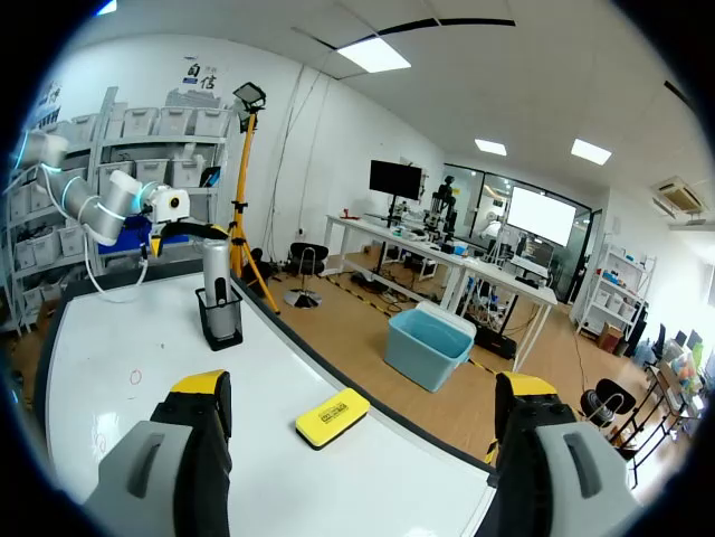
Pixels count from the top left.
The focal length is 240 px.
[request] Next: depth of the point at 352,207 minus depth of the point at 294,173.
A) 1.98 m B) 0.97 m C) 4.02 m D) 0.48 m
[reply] B)
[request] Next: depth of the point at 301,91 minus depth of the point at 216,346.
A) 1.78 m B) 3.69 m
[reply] A)
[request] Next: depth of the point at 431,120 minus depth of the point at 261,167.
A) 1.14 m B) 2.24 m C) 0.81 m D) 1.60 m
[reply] A)
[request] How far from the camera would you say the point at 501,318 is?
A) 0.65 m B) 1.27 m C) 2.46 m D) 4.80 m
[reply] C)
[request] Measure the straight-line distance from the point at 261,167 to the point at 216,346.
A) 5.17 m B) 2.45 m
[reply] B)
